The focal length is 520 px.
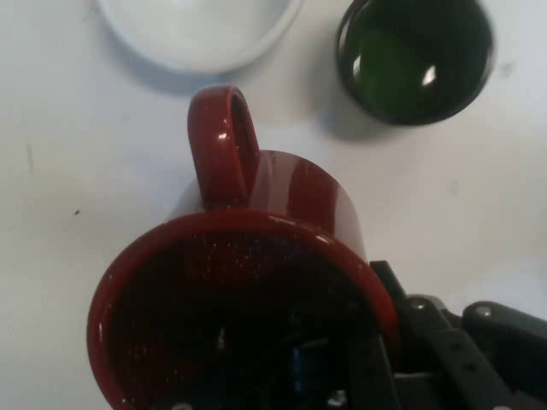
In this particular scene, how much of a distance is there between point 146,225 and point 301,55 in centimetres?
17.6

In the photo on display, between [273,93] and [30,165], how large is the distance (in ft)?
0.661

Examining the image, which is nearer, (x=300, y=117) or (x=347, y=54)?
(x=347, y=54)

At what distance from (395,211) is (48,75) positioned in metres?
0.283

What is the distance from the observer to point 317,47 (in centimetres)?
37.4

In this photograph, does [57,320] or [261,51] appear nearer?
[261,51]

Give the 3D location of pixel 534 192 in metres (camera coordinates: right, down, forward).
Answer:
(0.182, -0.008, 0.365)

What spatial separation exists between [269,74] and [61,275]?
0.761ft

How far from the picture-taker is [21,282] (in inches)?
16.83

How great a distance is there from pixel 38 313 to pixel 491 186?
0.367 metres

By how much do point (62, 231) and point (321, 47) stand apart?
0.812 feet

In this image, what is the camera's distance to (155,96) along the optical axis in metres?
0.392

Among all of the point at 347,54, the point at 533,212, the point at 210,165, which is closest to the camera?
the point at 210,165

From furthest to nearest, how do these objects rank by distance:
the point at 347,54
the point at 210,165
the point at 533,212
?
the point at 533,212 → the point at 347,54 → the point at 210,165

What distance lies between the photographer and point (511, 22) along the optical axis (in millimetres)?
356

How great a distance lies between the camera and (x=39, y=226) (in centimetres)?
41.8

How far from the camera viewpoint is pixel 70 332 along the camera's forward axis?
427 millimetres

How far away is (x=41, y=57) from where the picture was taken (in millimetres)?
400

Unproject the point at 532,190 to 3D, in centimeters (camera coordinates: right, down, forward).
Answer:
(18.1, -0.9, 36.5)

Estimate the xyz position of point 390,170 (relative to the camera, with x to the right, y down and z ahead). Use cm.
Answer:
(8.4, -2.5, 37.7)

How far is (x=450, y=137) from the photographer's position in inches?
14.50

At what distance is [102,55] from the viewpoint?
1.292 feet
